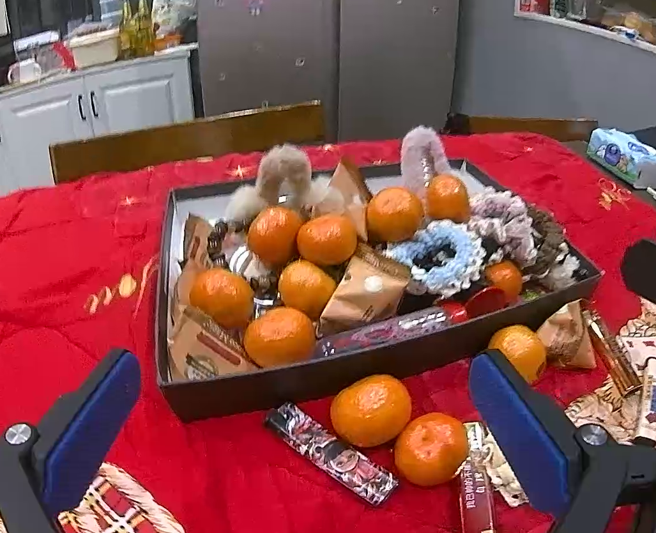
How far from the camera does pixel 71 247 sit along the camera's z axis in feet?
1.03

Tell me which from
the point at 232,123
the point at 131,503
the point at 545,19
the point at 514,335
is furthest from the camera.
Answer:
the point at 545,19

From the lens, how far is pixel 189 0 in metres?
1.25

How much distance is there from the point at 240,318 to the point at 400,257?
0.341 ft

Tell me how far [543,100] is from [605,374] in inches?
41.24

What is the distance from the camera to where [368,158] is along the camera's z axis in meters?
0.47

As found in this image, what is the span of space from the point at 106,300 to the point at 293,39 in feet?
3.45

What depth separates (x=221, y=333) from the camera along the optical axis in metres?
0.21

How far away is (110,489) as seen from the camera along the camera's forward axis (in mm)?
155

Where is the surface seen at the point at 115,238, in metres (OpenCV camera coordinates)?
(-0.199, -0.023, 0.329)

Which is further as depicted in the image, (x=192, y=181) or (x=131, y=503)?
(x=192, y=181)

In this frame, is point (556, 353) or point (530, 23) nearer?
point (556, 353)

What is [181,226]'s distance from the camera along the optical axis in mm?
333

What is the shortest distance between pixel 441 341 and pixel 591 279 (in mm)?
137

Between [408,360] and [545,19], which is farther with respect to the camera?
[545,19]

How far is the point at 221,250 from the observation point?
0.25 m

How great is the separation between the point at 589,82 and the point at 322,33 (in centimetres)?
80.5

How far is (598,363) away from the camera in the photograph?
22.9cm

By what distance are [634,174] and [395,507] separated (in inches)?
24.67

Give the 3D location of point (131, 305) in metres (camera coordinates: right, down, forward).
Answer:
(-0.144, 0.031, 0.262)

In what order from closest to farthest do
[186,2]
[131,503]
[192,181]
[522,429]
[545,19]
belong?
[522,429]
[131,503]
[192,181]
[545,19]
[186,2]

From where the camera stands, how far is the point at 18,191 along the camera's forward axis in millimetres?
397

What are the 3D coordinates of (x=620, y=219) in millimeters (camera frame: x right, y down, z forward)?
(366, -50, 386)
